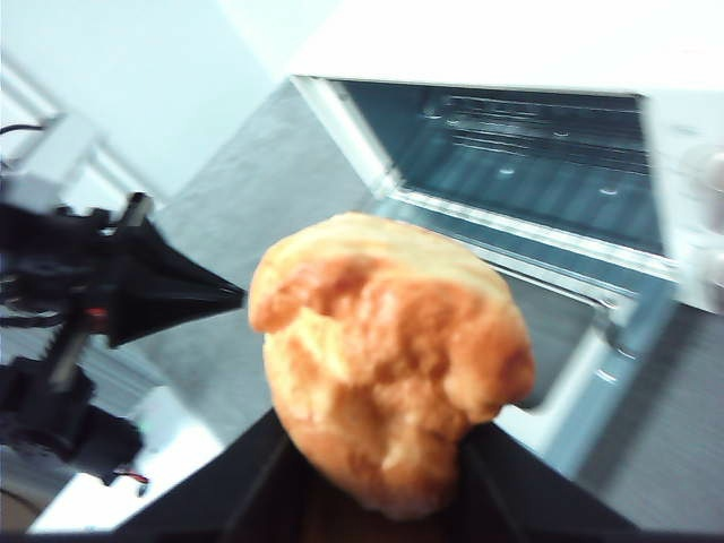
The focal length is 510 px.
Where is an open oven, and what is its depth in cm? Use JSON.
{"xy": [532, 136], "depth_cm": 47.9}
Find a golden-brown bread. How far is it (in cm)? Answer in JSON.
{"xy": [385, 341], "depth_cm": 8.0}
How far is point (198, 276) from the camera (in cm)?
34.9
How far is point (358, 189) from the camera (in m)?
0.63
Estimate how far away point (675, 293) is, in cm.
33.7
